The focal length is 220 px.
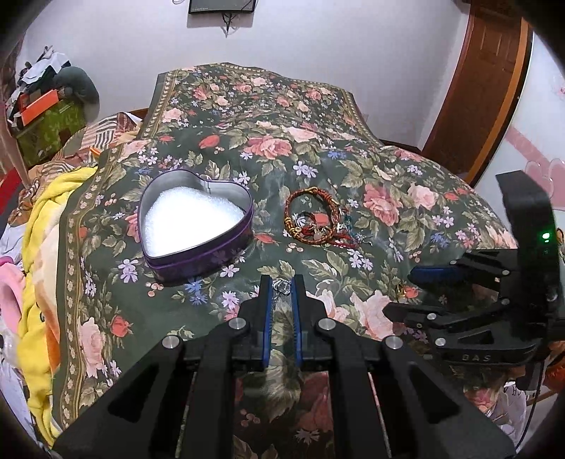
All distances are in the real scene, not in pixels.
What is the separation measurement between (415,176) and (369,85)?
5.445 ft

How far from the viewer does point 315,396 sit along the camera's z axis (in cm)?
10.8

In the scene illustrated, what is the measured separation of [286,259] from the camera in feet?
0.594

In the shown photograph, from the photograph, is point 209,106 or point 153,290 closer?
point 153,290

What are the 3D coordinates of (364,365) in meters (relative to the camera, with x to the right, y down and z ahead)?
(0.026, 0.044, 0.056)

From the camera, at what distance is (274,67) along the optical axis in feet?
3.935

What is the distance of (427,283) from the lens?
0.183 m

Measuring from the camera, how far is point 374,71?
129.6cm

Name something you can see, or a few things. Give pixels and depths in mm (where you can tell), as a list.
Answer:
- wooden door (480, 88)
- purple heart-shaped tin (197, 219): 171 mm
- floral bedspread (282, 123)

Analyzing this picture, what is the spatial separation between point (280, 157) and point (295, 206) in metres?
0.066

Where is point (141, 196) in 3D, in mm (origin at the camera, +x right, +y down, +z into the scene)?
(-122, -27, 157)

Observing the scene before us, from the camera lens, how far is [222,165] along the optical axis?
240 mm

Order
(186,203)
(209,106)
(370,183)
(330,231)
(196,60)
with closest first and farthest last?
(186,203) → (330,231) → (370,183) → (209,106) → (196,60)

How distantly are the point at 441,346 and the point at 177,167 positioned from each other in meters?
0.309

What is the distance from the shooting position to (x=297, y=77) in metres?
1.288

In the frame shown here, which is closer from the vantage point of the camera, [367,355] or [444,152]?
[367,355]

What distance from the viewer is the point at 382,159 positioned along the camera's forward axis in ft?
1.031

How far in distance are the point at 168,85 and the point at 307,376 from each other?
28.73 inches
